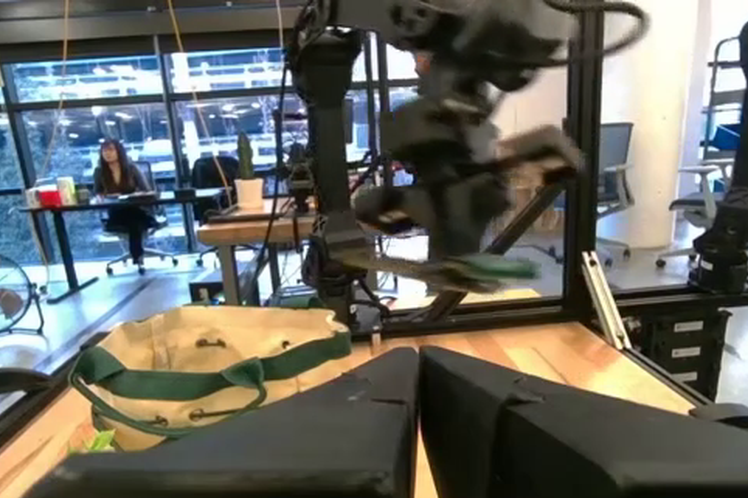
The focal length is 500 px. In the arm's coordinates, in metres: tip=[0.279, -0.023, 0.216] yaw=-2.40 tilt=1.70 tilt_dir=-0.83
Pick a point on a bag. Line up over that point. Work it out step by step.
Bag: at (190, 387)
Spot straight below the gripper: below the picture
Offset right in the picture ≈ -0.144 m
Offset up in the picture ≈ 0.220 m
Picture right, in the arm's axes = (cos(yaw), sin(yaw)) = (cos(-2.40), sin(-2.40)) = (-0.737, -0.675)
Picture up, in the arm's axes = (-sin(yaw), cos(yaw)) = (0.675, -0.737)
Move = offset right · picture right + offset up · picture up = -0.144 · (-0.737, -0.675) + 0.220 · (0.675, -0.737) = (0.255, -0.065) m
Target = tip + move = (0.279, -0.023) + (0.255, -0.065) = (0.534, -0.088) m
Distance to move = √(0.255² + (-0.065)²) = 0.263 m
Already lined up (within 0.02 m)? 0.263 ≥ 0.02, so no
